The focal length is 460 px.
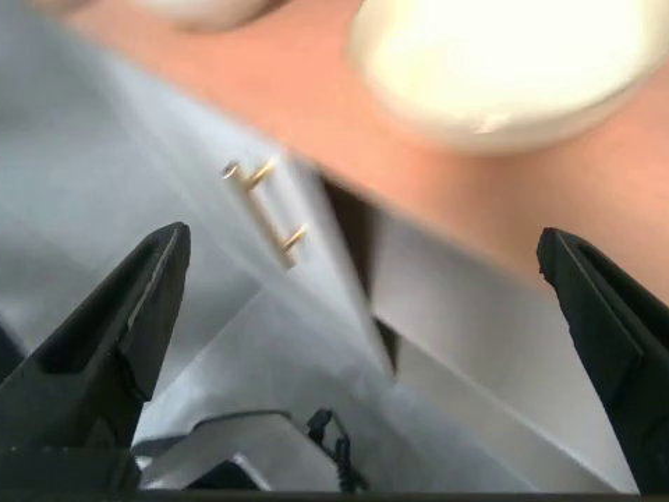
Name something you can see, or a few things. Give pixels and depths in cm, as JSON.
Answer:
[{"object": "dish", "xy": [519, 63], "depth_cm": 22.4}]

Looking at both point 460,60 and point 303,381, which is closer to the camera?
point 460,60

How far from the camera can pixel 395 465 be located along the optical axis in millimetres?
844

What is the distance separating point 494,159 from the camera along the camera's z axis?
0.676 ft

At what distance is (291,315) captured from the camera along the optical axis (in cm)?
105.7

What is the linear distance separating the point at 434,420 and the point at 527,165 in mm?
766

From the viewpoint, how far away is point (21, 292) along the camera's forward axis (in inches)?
28.01

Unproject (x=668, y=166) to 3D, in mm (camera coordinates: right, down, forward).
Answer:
(134, -34, 182)

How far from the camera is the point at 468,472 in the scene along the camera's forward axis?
2.646 ft

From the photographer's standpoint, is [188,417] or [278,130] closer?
[278,130]

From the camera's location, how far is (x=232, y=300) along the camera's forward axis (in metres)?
1.066

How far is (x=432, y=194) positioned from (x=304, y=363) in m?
0.834

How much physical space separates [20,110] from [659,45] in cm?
68.7

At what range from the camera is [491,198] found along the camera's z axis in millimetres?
198

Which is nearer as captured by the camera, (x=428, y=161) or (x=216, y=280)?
(x=428, y=161)

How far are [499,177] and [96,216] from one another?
705mm

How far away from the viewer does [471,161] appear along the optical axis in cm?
20.9

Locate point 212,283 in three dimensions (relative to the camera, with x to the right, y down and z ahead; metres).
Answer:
(-0.266, 0.071, 0.996)
